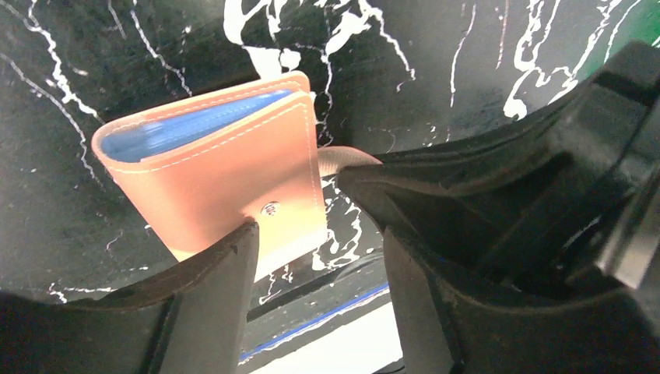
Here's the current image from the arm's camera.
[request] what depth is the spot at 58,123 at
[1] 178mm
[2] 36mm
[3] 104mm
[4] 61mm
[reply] [3] 104mm
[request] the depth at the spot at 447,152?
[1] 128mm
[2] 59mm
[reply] [1] 128mm
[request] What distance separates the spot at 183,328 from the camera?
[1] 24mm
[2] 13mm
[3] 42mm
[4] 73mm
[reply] [4] 73mm
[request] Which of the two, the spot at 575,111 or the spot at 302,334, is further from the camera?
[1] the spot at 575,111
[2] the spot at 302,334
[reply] [2] the spot at 302,334
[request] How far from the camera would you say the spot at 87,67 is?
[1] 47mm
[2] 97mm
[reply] [2] 97mm
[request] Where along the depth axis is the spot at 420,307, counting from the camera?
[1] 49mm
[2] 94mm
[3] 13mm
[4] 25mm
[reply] [2] 94mm
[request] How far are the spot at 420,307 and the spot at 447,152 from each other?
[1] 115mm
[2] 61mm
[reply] [2] 61mm
